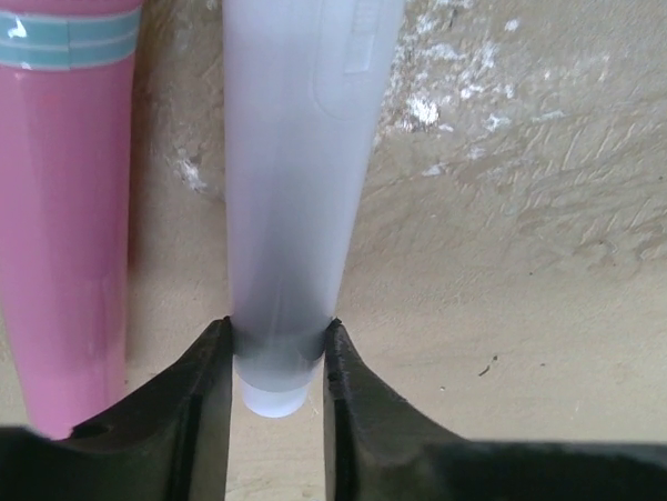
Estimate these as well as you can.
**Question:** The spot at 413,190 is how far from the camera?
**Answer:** Roughly 6 inches.

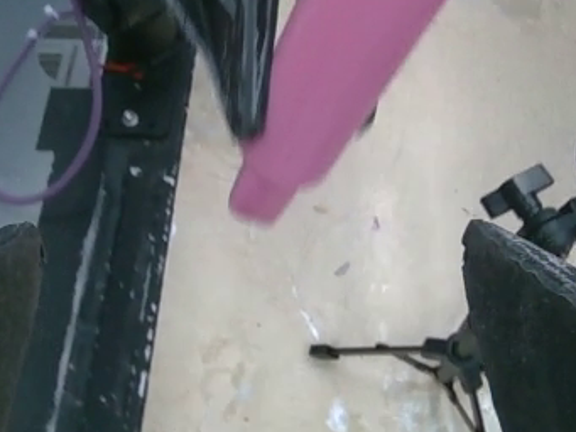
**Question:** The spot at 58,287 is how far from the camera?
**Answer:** Roughly 23 inches.

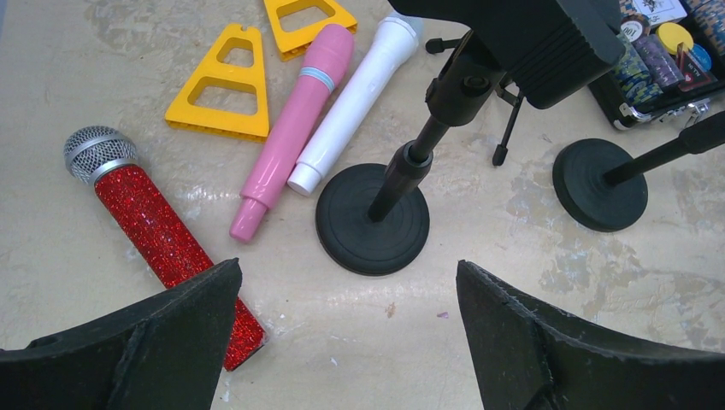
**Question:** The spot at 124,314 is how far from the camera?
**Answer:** Roughly 4 inches.

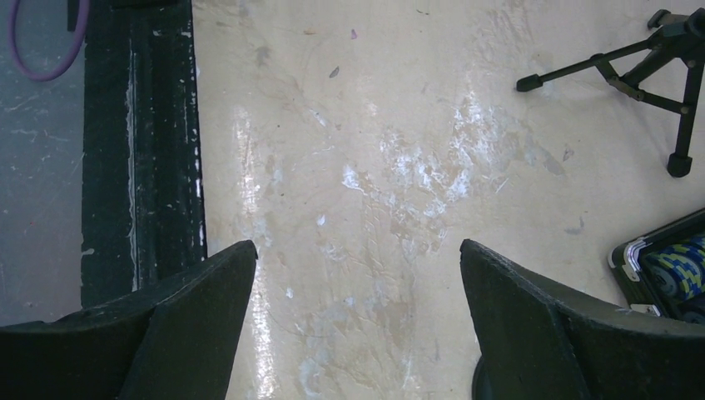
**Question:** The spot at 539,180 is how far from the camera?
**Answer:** Roughly 13 inches.

